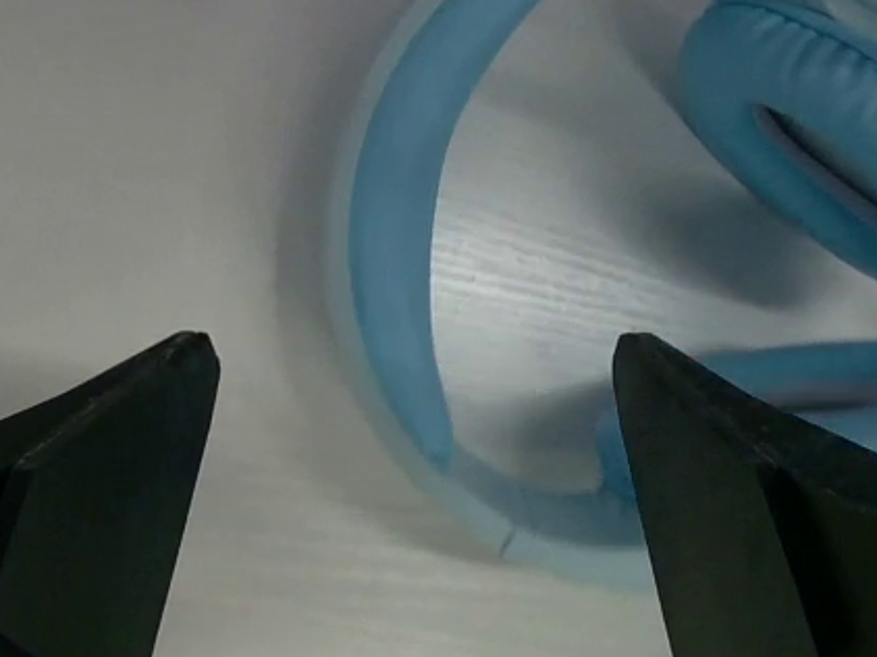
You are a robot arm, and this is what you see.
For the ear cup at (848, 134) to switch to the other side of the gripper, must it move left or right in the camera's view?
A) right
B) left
B) left
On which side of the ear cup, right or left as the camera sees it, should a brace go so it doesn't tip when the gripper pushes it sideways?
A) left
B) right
B) right
